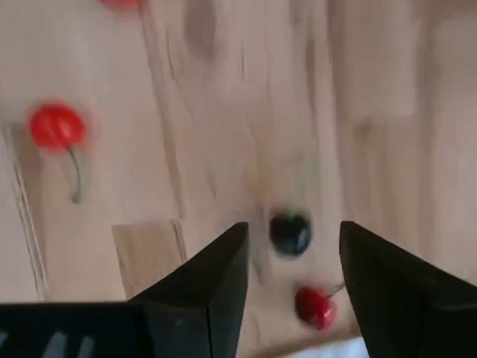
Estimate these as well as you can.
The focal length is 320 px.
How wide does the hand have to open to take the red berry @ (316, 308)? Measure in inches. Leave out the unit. 0.9
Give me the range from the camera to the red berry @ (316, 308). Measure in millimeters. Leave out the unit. 178
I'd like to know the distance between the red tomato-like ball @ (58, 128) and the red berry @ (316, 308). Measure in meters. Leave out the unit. 0.162
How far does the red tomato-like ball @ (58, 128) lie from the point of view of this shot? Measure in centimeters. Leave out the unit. 15.6
